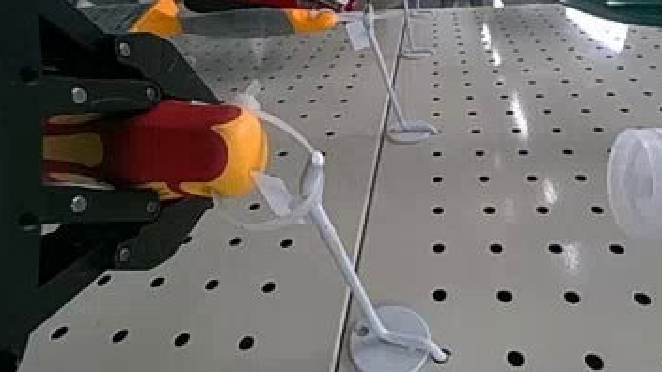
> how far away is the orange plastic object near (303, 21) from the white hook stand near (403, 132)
The real-world distance between the white hook stand near (403, 132) and the orange plastic object near (303, 21) is approximately 105 millimeters.
